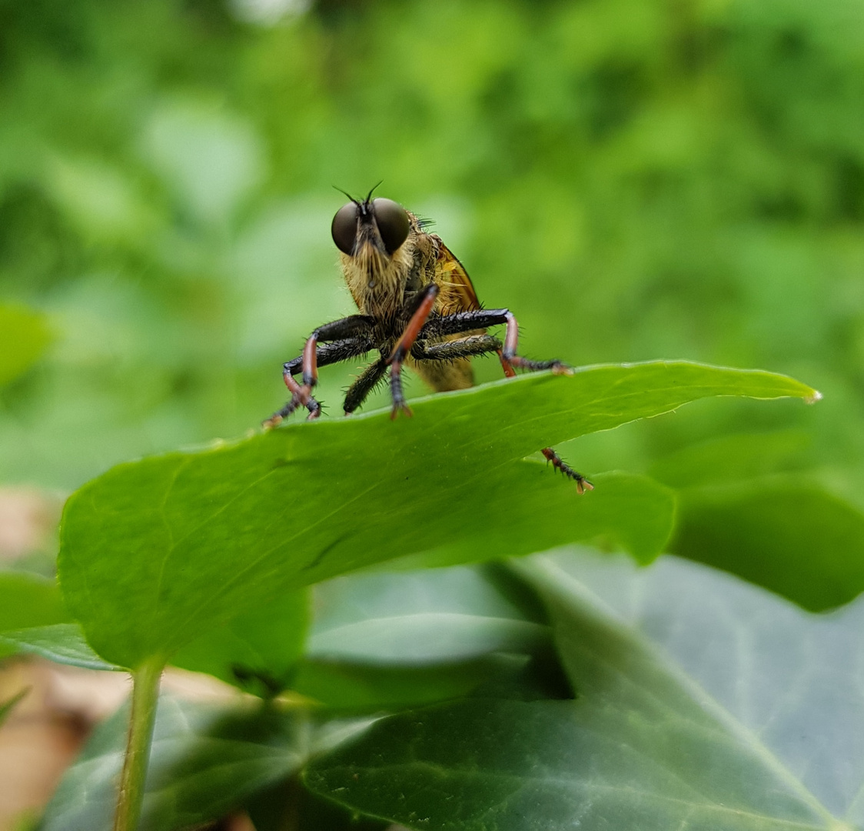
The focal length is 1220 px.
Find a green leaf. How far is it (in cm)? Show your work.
Pixel: (343, 497)
Edges: (64, 585), (800, 383)
Apparent size = √((800 − 64)² + (585 − 383)²) = 763 px
Physical size ≈ 3.9 cm
Distance from the camera = focal length × physical size / apparent size = 1220 × 3.9 / 763 = 6.2 cm
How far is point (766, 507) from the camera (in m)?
0.09
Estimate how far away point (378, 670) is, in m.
0.08
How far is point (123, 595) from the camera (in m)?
0.06
